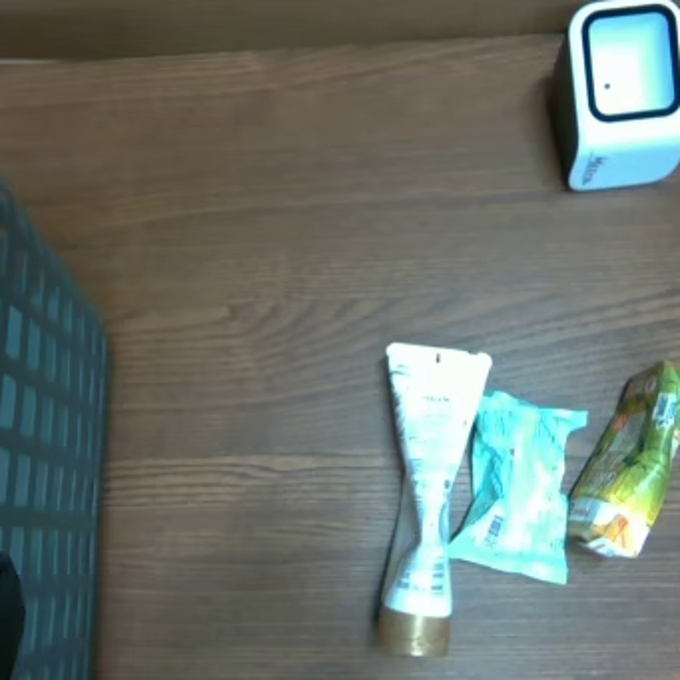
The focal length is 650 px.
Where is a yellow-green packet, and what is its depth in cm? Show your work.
Position in the image: (623, 481)
Edge pixels: (592, 549), (677, 367)
Size in pixels = sqrt((677 - 592)**2 + (549 - 367)**2) = 201 px
Actual size ~ 13.7 cm
Distance = focal length * actual size / size in pixels = 650 * 13.7 / 201 = 44.3 cm
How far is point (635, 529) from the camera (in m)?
0.416
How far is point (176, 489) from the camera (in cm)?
49.1
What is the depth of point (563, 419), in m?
0.459
